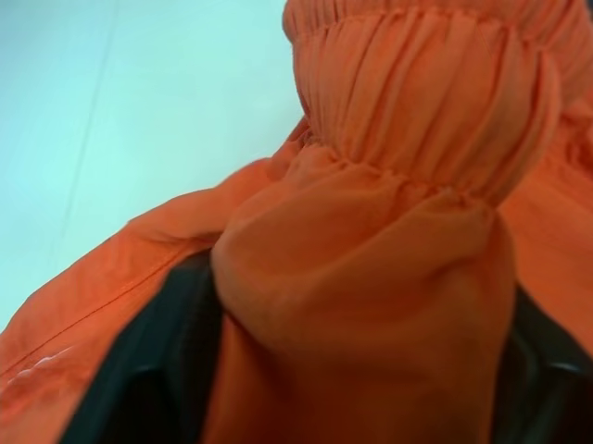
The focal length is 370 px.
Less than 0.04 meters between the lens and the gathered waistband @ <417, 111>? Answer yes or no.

No.

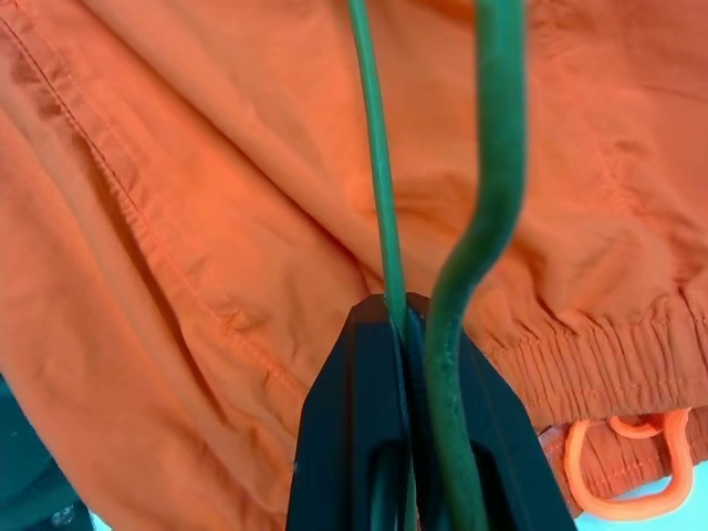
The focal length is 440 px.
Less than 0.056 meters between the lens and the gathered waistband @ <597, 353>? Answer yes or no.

No.

